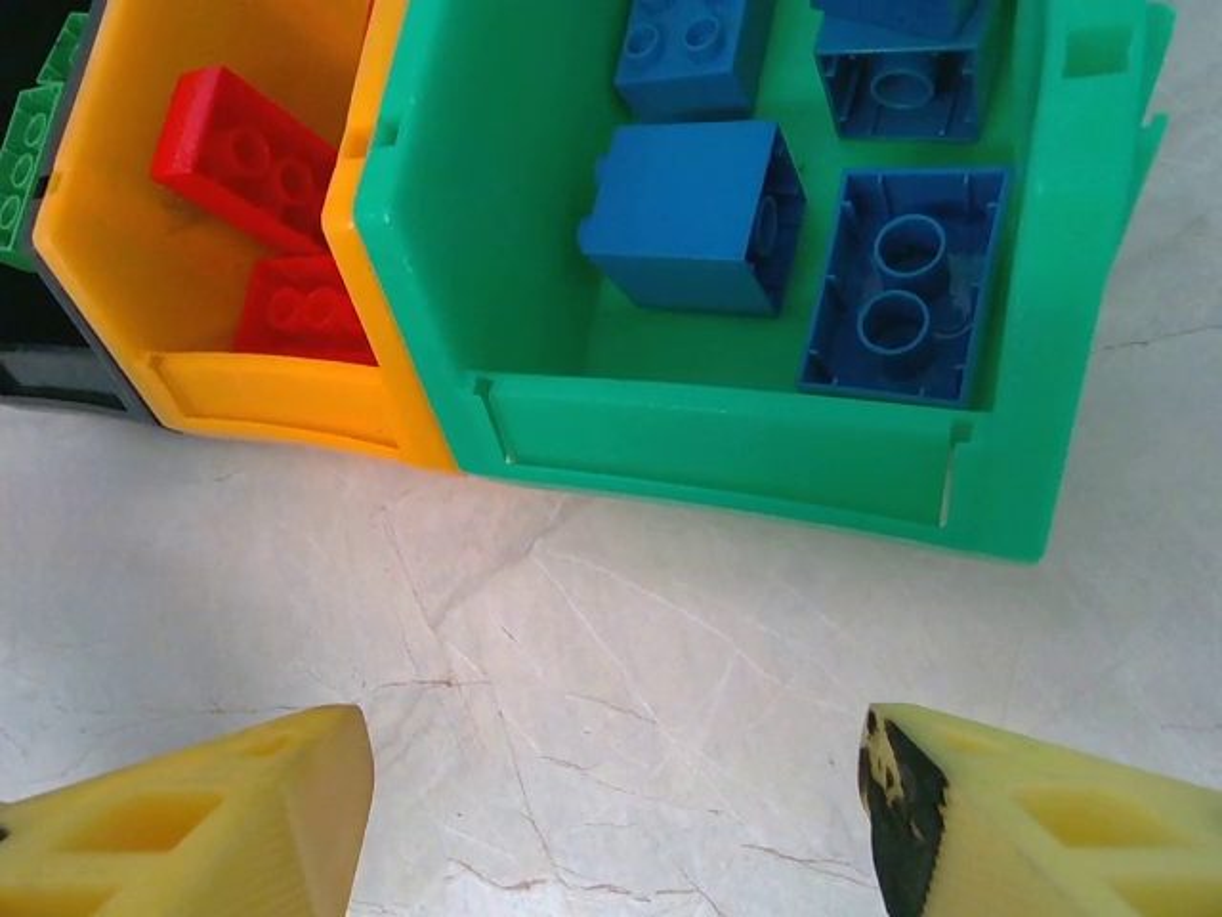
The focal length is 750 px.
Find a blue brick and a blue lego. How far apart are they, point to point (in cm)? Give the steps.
Blue brick: pixel (694, 52), depth ≈ 17.7 cm
Blue lego: pixel (694, 228), depth ≈ 15.8 cm
Difference across the image ≈ 4.8 cm
Depth difference = 17.7 - 15.8 = 1.9 cm
Total distance = √(difference across the image² + depth difference²) = √(4.8² + 1.9²) = 5.2 cm
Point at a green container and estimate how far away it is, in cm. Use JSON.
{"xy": [562, 386], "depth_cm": 15.0}
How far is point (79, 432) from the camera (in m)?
0.320
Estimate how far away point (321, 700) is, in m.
0.226
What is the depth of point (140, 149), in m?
0.212
